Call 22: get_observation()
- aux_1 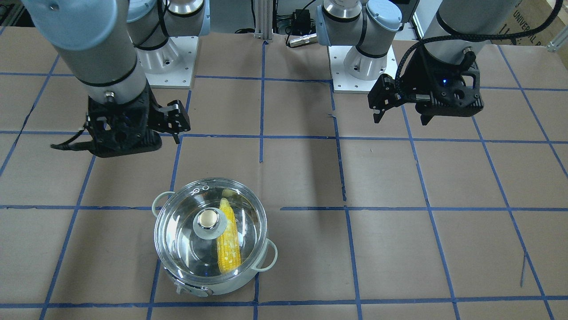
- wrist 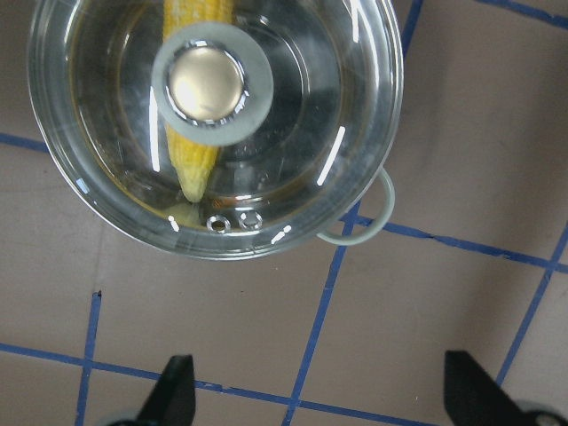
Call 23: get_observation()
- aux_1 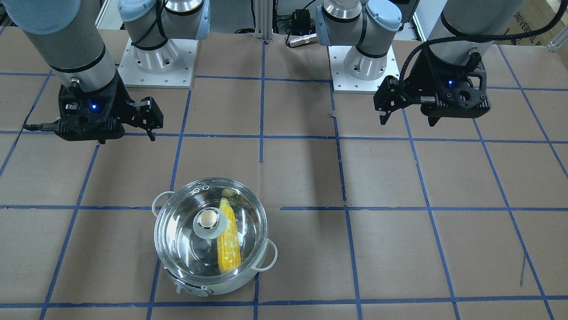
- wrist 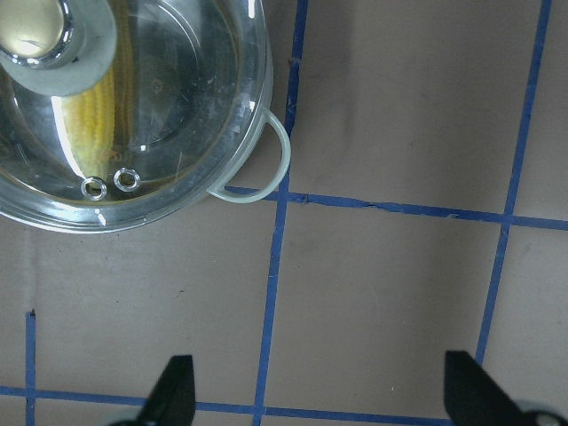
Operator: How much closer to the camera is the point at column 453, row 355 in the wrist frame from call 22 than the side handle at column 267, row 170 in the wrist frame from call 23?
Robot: 10.8 inches
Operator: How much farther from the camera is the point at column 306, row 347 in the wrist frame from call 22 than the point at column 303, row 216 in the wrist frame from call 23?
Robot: 2.5 inches
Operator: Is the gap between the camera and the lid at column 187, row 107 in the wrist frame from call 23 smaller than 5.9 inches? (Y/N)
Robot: N
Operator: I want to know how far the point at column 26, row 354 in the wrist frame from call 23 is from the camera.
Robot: 17.2 inches
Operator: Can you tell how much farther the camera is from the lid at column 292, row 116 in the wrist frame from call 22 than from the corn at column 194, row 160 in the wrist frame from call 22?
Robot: 2.5 inches
